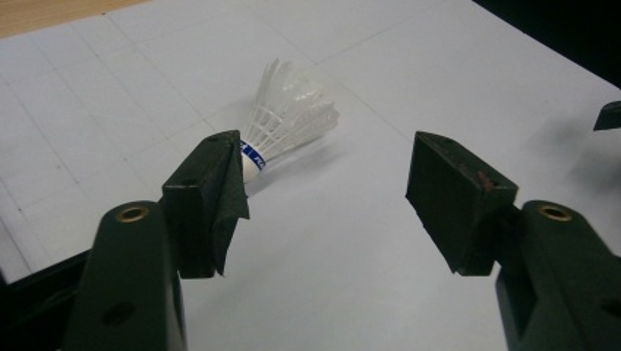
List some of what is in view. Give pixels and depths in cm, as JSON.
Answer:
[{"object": "shuttlecock", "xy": [289, 120], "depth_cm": 20.0}]

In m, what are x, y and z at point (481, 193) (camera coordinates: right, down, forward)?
(0.041, 0.004, 0.077)

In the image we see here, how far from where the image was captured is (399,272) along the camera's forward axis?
199 millimetres

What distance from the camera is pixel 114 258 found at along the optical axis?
6.1cm

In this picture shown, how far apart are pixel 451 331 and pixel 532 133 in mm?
213

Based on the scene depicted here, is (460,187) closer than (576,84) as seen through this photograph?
Yes

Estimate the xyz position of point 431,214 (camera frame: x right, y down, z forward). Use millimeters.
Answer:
(37, 12, 97)

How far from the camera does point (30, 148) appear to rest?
19.9cm

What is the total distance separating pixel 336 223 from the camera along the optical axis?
0.689 feet

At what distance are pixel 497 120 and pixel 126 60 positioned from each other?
1.083 feet

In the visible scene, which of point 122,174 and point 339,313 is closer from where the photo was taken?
point 339,313

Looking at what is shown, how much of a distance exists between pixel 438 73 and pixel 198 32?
9.32 inches

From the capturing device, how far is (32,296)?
63mm

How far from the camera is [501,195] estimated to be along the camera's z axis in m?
0.08

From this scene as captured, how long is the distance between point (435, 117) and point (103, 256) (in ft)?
0.92

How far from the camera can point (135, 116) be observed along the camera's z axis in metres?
0.23

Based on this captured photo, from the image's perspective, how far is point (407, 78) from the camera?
0.31 metres

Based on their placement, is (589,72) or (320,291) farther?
(589,72)
